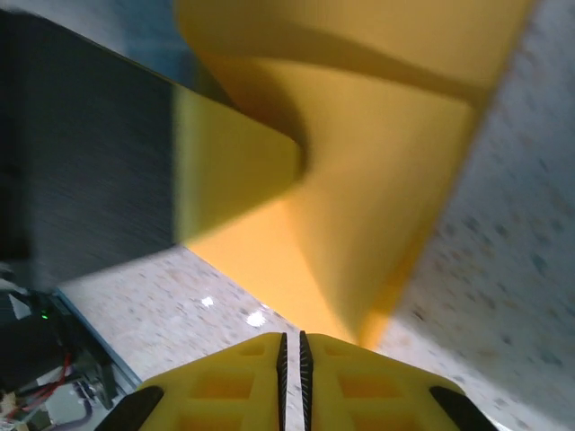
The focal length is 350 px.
**Report the horizontal and vertical correction that brings the gripper in line with the folded paper seen at <377, 180>. Answer in centimeters.**
right by 2.2 cm, up by 4.1 cm

**Along the direction of approach, how far does the folded paper seen at <377, 180> lie ahead of the tips (centimeters)?**
about 1.9 cm

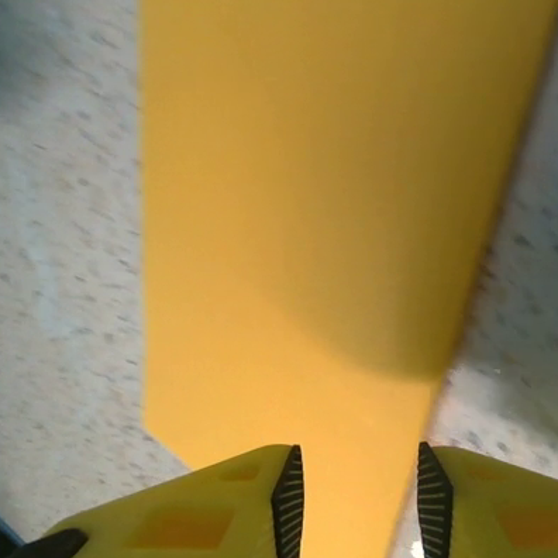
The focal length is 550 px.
**Report the horizontal and vertical correction that brings the gripper in line with the paper seen at <324, 178>. Answer in centimeters.**
left by 0.7 cm, up by 4.0 cm

**Along the direction of approach, how far does the paper seen at <324, 178> lie ahead of the tips (centimeters)?**
about 3.8 cm

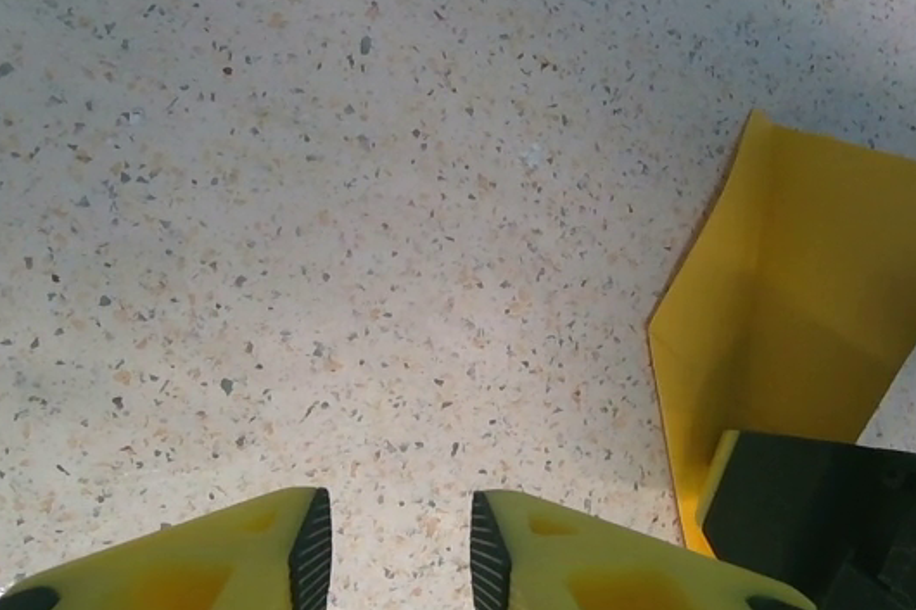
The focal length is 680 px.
**Along the direction of approach, how far does the plane seen at <807, 310> lie ahead of the tips (centimeters)?**
about 14.5 cm

